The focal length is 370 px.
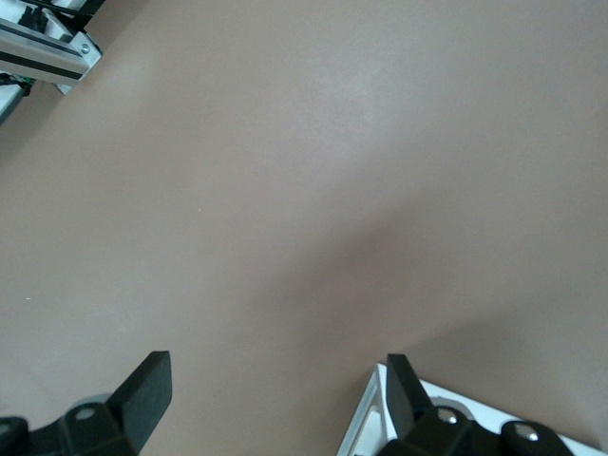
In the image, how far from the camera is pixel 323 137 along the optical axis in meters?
0.47

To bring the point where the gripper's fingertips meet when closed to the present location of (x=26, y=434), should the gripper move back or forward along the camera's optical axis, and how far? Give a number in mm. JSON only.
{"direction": "back", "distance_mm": 61}

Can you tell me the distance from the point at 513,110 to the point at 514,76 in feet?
0.13

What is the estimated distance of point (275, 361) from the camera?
549 millimetres

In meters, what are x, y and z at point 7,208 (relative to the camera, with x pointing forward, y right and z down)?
(0.547, -0.449, -0.031)

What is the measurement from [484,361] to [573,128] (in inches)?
12.60

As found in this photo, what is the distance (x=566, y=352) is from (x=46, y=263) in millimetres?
764

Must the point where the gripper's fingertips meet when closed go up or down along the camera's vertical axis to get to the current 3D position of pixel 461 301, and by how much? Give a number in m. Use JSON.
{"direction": "down", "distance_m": 0.038}

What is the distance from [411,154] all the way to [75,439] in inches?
17.23

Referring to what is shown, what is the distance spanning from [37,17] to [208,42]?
0.739 feet

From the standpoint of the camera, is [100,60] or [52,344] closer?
[100,60]

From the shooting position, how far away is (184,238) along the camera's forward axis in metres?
0.52

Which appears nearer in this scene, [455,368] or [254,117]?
[254,117]

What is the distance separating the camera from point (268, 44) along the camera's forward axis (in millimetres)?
452

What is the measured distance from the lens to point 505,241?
1.538 feet

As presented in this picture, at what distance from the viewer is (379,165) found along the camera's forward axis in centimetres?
46.7

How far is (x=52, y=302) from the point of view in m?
0.57

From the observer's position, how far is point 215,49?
46.1 centimetres

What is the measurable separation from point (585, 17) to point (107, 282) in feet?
2.31

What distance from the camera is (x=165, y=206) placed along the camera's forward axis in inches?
20.30

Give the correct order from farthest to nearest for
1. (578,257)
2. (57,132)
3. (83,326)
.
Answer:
(83,326) > (57,132) > (578,257)

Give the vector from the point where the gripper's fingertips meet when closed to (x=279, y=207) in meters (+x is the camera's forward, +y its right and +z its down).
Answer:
(0.332, -0.025, -0.089)

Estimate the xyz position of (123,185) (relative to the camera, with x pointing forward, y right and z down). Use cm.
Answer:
(51.6, -25.9, -6.2)

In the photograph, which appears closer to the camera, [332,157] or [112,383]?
[332,157]

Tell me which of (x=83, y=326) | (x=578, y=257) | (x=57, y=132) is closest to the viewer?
(x=578, y=257)

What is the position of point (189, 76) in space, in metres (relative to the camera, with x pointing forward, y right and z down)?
(0.472, -0.151, -0.197)

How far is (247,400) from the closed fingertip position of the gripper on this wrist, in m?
0.46
